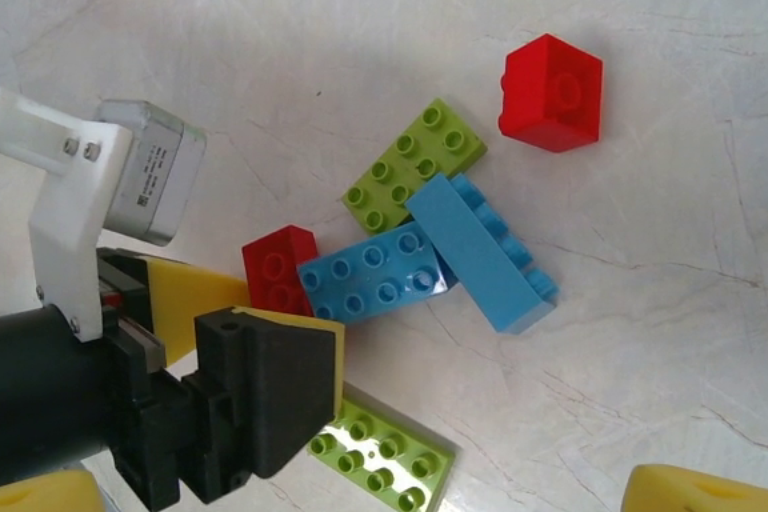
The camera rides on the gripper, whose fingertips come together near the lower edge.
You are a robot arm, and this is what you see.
How deep is the small light blue lego near (514, 292) relative to the fingertips, in the gripper's pointing direction (cm)? Roughly is fine. Don't use digits. ten centimetres
How deep is the green lego near (436, 143) relative to the fingertips, in the gripper's pointing direction (cm)? Roughly is fine. Don't use digits. seventeen centimetres
How deep is the small red lego near (552, 79) relative to the fingertips, in the gripper's pointing direction (cm)? Roughly is fine. Don't use digits. thirteen centimetres
Which way is the green lego near (436, 143) from the gripper, left or right? right
what's the side-to-side gap from the fingers to the small red lego near (552, 79)
Report lengths in cm. Roughly is fine. Don't use digits. seven centimetres to the right
In image space from the wrist cam, does the gripper go up or down toward the small red lego near (552, 79)? up
